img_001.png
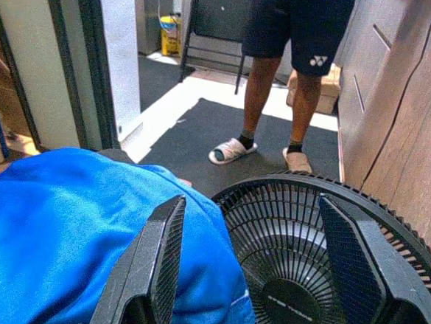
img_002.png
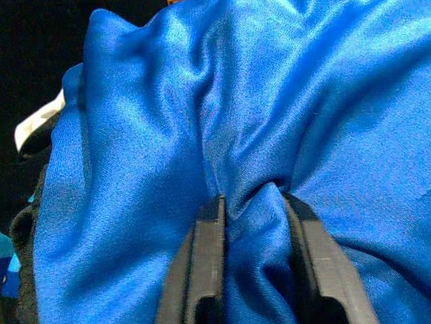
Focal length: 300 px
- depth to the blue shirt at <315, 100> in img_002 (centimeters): 11
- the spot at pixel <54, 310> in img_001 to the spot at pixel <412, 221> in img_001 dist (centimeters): 67
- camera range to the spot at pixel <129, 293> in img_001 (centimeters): 7
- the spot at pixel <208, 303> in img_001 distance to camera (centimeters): 18
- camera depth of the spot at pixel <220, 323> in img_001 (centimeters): 19
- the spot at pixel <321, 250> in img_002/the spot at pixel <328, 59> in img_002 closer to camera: spot at pixel <321, 250> in img_002
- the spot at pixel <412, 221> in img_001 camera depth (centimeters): 60
